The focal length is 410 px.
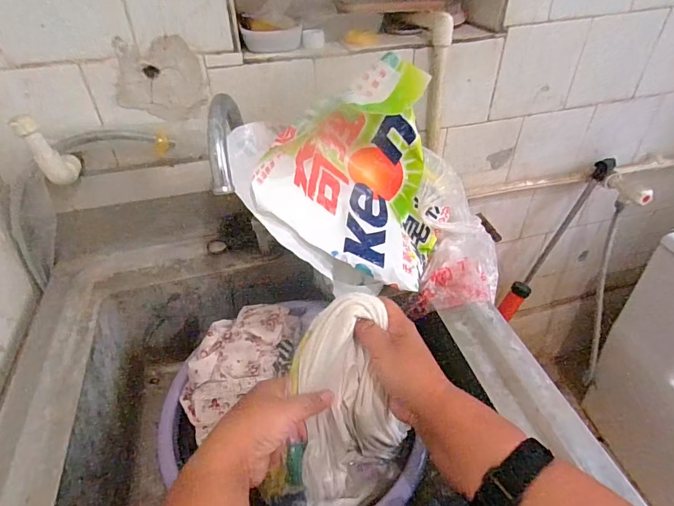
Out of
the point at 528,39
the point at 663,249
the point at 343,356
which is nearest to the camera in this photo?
the point at 343,356

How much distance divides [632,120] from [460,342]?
0.593 metres

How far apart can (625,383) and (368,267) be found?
2.838 feet

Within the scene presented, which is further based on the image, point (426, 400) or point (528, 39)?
point (528, 39)

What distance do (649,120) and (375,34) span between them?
1.823ft

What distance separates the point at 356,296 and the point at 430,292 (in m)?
0.170

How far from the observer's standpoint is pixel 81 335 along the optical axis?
0.529m

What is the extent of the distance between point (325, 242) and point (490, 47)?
0.392 meters

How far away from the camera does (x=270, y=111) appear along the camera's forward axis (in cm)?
61.4

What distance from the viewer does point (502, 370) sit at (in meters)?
0.471

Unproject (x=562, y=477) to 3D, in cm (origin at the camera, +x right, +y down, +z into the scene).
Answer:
(17.5, 17.4, 31.8)

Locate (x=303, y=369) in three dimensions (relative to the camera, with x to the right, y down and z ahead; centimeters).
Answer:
(-3.4, 11.6, 41.0)

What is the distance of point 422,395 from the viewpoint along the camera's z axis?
369 millimetres

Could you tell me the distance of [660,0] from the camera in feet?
2.058

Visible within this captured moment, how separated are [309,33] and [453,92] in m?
0.241

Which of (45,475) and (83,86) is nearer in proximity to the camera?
(45,475)

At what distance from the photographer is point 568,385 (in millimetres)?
1191

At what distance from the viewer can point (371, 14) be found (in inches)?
24.17

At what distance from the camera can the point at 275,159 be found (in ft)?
1.637

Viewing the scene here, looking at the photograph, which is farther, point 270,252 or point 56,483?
point 270,252

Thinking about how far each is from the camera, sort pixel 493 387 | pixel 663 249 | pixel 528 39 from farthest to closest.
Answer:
pixel 663 249 → pixel 528 39 → pixel 493 387

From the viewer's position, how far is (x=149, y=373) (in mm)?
677

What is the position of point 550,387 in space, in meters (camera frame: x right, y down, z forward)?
(0.233, 0.146, 0.448)
